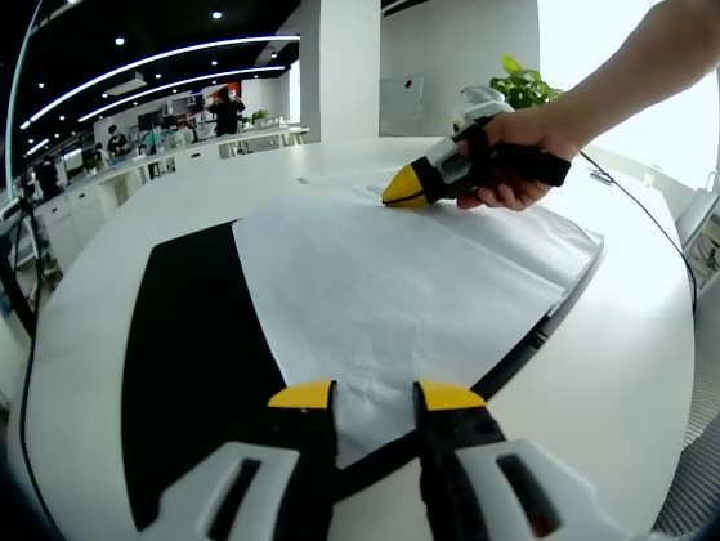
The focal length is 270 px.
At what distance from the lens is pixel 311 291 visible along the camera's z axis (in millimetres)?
189

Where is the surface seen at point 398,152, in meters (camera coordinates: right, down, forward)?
(0.110, -0.342, 0.731)

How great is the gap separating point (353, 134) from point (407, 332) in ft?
9.88

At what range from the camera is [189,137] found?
2.55 metres

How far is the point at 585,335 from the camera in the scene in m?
0.14

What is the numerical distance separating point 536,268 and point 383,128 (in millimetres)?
3961

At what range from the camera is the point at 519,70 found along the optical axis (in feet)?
2.02

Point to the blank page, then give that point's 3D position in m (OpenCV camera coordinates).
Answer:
(385, 272), at (0.019, 0.001, 0.202)

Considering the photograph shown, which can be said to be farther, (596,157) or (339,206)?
(596,157)

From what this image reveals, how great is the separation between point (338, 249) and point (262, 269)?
0.07m

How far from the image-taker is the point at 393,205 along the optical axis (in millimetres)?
300

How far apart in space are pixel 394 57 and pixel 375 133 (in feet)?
4.68

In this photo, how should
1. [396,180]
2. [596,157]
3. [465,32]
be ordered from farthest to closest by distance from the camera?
[465,32] > [596,157] > [396,180]

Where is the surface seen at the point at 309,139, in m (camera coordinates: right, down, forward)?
(-0.586, -1.470, 2.786)

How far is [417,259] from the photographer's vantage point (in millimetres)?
213

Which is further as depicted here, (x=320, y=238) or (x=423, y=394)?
(x=320, y=238)

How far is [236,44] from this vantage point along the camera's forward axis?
3785 millimetres

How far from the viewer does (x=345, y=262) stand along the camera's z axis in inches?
8.60
